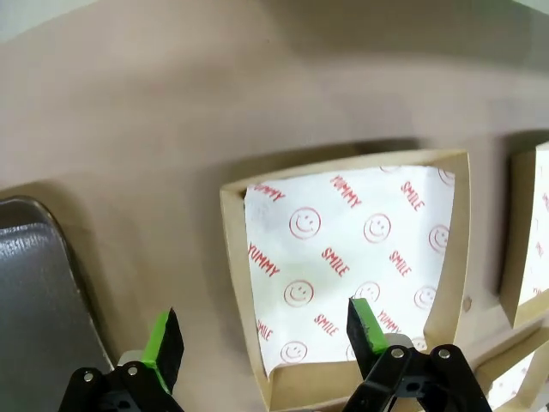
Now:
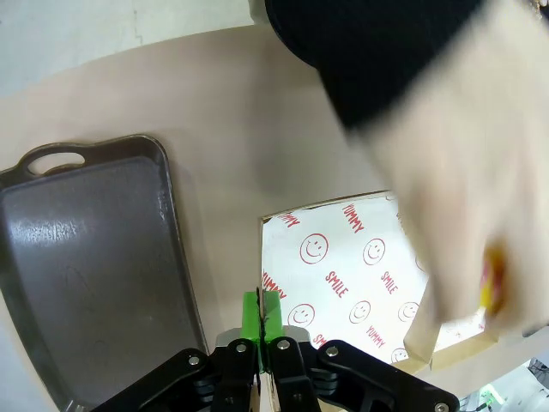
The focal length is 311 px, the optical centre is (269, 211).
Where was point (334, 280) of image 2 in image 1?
moved
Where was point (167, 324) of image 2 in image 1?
out of view
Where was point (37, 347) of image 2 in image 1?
out of view
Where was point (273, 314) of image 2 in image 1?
moved
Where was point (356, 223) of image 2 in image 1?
moved
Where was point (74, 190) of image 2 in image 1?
out of view
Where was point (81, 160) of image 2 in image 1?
out of view
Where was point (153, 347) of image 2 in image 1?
out of view
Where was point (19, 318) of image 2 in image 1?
out of view
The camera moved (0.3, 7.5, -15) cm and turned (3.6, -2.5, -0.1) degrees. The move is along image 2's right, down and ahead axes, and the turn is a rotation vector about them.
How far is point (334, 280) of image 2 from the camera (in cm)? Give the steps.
Match in image 1: it moved, so can't triangulate
Depth ~ 16.9 cm
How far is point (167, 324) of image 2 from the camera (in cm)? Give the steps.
Match in image 1: out of view, so can't triangulate
Depth ~ 34.2 cm
